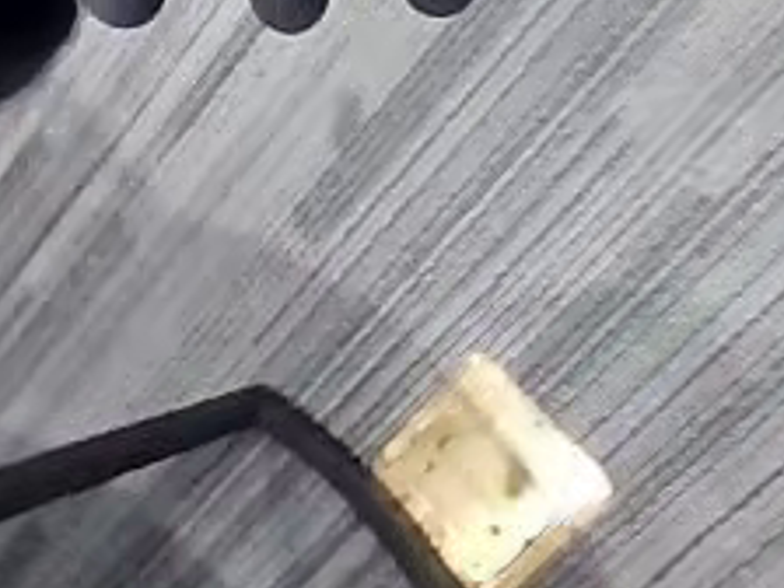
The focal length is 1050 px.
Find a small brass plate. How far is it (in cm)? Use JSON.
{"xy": [495, 481], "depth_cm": 57.9}
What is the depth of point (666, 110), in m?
0.55
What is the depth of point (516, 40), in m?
0.59
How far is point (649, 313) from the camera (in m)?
0.55
